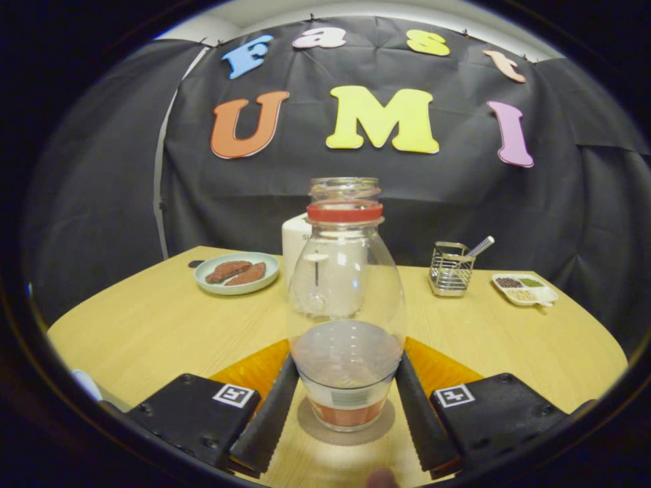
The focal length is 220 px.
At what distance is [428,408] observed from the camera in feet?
0.18

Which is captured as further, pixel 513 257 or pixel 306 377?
pixel 513 257

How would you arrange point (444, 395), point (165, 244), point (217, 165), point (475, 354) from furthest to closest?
point (165, 244)
point (217, 165)
point (475, 354)
point (444, 395)

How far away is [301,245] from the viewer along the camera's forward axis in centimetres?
29.3

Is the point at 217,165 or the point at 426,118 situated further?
the point at 217,165

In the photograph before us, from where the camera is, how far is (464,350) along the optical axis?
230mm

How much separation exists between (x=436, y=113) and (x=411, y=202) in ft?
1.16

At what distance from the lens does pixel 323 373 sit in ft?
0.30

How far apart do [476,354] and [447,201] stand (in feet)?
1.57

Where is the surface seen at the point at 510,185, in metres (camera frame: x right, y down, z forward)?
(0.565, -0.222, 0.490)

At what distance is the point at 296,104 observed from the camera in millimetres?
595

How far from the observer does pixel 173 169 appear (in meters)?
0.73

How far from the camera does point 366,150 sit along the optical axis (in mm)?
574

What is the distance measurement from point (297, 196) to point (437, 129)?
484 mm

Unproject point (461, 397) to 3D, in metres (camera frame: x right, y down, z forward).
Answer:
(0.051, 0.068, 0.053)

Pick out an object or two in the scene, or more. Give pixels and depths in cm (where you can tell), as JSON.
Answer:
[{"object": "wooden table", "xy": [164, 318], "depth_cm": 31.1}, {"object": "wire holder", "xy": [451, 269]}, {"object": "pale plate", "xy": [237, 272], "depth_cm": 47.9}, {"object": "clear bottle", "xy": [346, 291]}, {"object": "white cup", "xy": [296, 240], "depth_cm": 29.6}, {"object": "small divided dish", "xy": [523, 288], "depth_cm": 34.3}]

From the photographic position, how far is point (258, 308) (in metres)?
0.36

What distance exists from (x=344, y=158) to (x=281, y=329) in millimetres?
526
